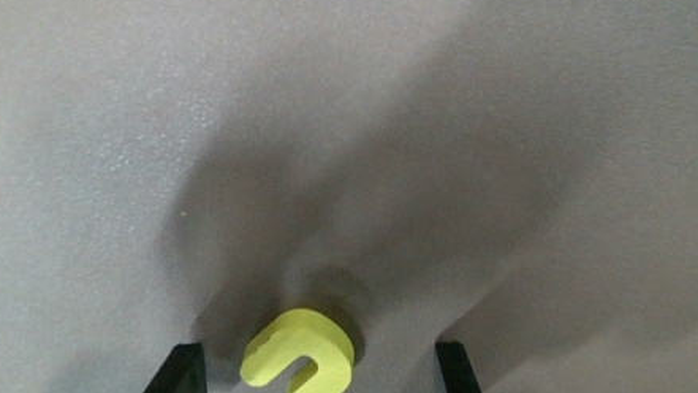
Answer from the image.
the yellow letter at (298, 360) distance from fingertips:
0.4 inches.
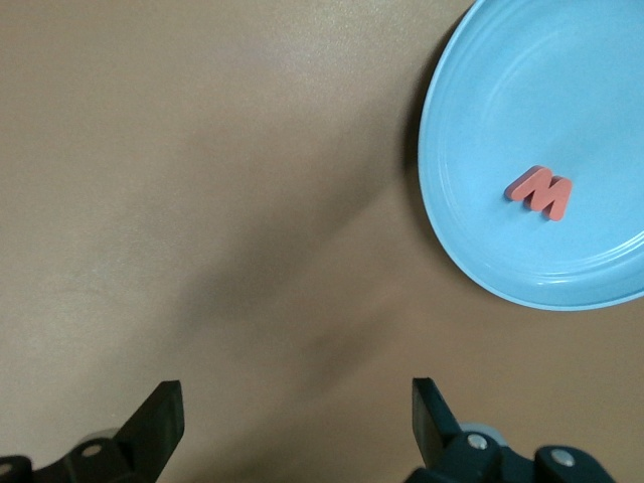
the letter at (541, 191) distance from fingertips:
6.7 inches.
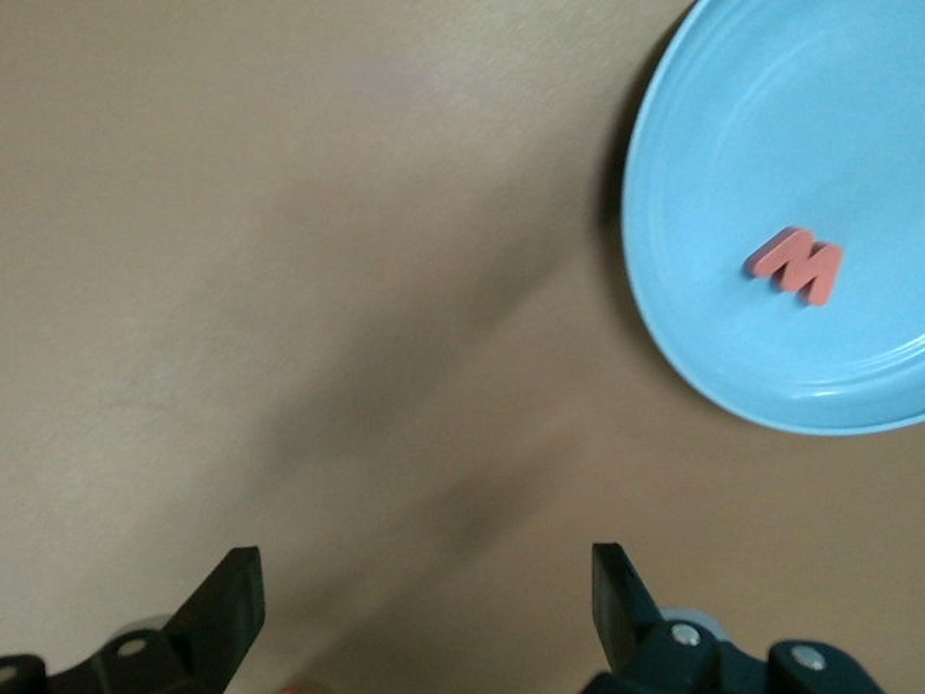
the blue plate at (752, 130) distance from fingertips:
7.6 inches.
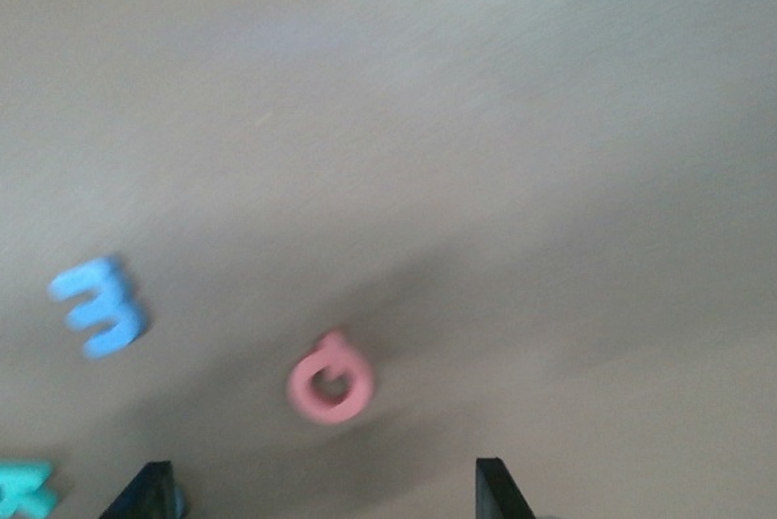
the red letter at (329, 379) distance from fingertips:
2.2 inches.
